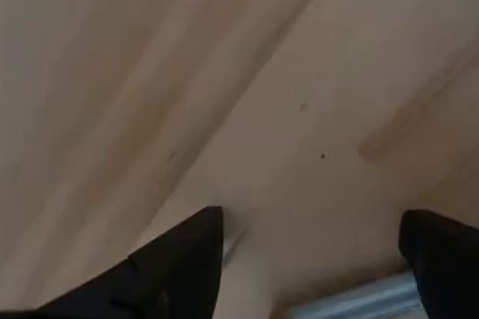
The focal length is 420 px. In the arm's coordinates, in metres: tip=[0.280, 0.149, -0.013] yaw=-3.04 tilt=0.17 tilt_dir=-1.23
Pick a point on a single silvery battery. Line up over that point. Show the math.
Single silvery battery: pixel (350, 309)
Spot straight below the gripper: (314, 225)
Gap right in the picture ≈ 0.009 m
Gap up in the picture ≈ -0.017 m
Picture right, in the arm's axes = (cos(yaw), sin(yaw)) = (cos(-3.04), sin(-3.04)) = (-0.995, -0.101)
Picture up, in the arm's axes = (-sin(yaw), cos(yaw)) = (0.101, -0.995)
Move = gap right × picture right + gap up × picture up = 0.009 × (-0.995, -0.101) + (-0.017) × (0.101, -0.995) = (-0.011, 0.016) m
Target = tip + move = (0.280, 0.149) + (-0.011, 0.016) = (0.269, 0.165) m
Length of the move = √((-0.011)² + 0.016²) = 0.019 m
Lined up before the move (within 0.02 m)? 0.019 < 0.02, so yes
